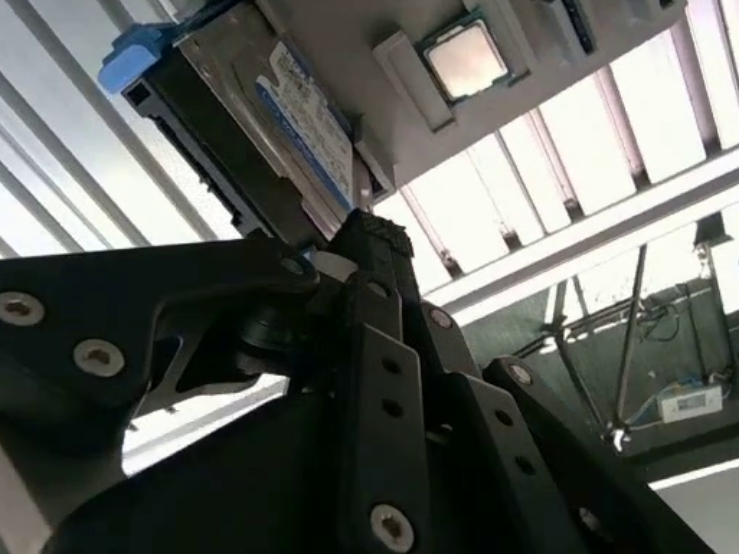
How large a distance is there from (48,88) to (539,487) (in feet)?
1.066

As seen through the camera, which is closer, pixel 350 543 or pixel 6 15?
pixel 350 543

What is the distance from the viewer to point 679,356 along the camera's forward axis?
1501mm

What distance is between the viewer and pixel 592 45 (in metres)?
0.267

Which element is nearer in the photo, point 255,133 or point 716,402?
point 255,133

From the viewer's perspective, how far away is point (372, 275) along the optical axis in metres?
0.125

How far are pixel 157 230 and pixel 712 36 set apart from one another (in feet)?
1.064

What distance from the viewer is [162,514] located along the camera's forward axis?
60 mm

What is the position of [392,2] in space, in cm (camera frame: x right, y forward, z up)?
(1.1, 27.6, 13.3)

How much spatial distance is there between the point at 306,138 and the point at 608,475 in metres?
0.154

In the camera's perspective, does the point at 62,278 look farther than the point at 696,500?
No

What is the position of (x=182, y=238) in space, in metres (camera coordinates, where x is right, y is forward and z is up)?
(-0.118, 0.353, 0.024)

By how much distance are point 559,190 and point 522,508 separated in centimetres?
29.5

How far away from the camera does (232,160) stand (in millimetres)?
165

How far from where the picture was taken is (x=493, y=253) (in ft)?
1.195

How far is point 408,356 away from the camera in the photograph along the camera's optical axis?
100 mm

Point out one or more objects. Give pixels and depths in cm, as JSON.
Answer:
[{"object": "disk", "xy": [254, 117], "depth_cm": 16.9}, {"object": "chip", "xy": [467, 56], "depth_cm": 28.3}]

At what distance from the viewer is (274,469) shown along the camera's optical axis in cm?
7.3
